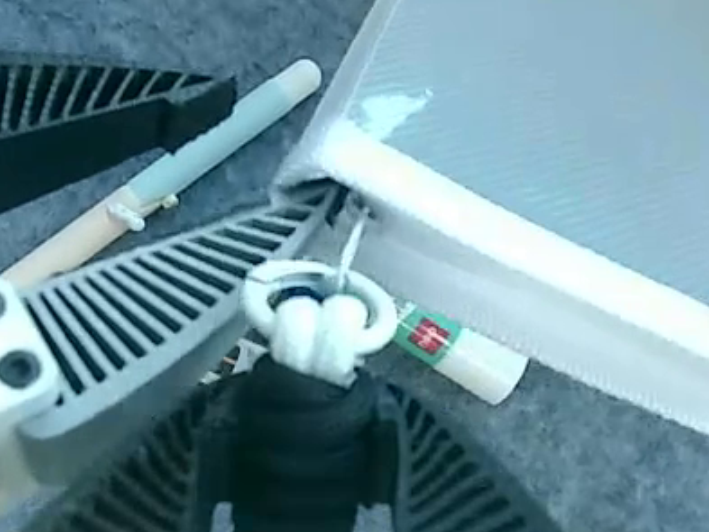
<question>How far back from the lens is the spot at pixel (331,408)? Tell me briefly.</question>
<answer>11.1 cm from the camera.</answer>
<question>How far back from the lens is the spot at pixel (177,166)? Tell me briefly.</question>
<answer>25.4 cm from the camera.</answer>
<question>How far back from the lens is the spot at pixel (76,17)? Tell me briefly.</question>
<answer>27.7 cm from the camera.</answer>
